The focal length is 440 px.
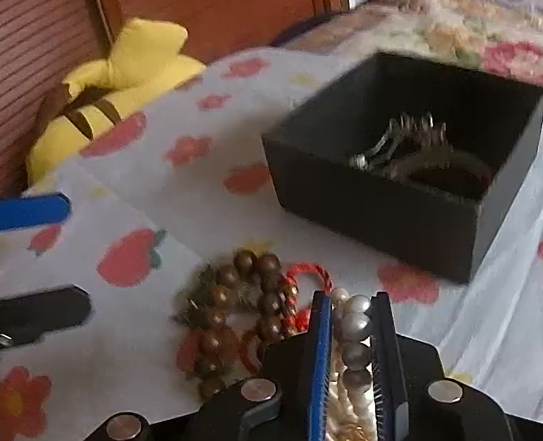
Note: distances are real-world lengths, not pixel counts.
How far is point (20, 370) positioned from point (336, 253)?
0.211 metres

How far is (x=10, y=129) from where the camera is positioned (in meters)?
0.767

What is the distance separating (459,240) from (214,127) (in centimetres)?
25.6

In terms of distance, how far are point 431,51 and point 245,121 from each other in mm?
804

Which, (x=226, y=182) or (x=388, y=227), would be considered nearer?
(x=388, y=227)

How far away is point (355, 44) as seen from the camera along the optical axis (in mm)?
1002

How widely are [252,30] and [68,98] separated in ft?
2.132

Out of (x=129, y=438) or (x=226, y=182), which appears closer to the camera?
(x=129, y=438)

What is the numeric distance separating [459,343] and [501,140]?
145mm

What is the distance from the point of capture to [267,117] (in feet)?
1.212

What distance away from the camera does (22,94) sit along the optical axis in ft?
2.496

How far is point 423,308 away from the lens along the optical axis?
0.200 m

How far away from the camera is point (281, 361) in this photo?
9.5 cm

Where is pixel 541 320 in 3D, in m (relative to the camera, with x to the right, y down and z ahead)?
(0.127, 0.050, 0.174)

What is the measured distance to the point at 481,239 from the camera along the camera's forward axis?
0.184m

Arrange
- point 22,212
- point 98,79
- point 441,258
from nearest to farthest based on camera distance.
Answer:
1. point 441,258
2. point 22,212
3. point 98,79

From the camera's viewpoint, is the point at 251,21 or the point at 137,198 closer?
the point at 137,198

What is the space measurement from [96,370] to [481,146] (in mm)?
277

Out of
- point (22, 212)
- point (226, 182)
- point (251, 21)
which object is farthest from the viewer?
point (251, 21)

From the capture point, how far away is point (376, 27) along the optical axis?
1068mm

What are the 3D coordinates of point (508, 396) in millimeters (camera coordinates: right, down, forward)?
(98, 78, 155)

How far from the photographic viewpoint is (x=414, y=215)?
0.194 meters

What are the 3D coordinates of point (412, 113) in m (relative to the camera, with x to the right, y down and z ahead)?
(0.100, -0.077, 0.293)
